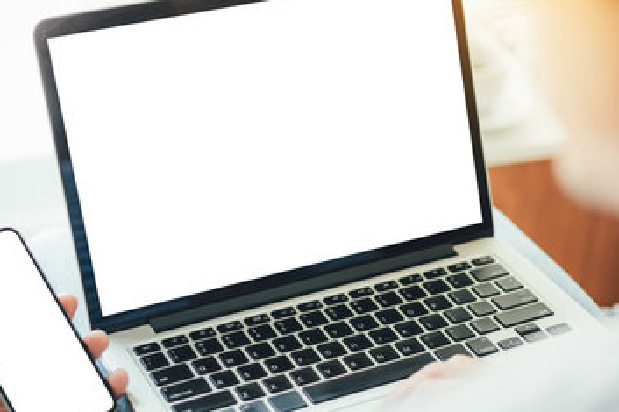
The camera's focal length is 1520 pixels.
* **distance camera to the spot at pixel 321,291:** 1.05 m
* **range to the laptop screen bezel near 228,2:** 1.01 m
* **distance camera to the laptop near 283,211:** 1.04 m
* **the laptop near 283,211 to the spot at pixel 284,113 straight line:** 0.07 m
* **camera range to the laptop screen near 265,135:** 1.03 m
* **the laptop keyboard camera range:** 1.01 m
* **deeper of the keyboard key near 367,379 and the spot at pixel 565,23:** the keyboard key near 367,379
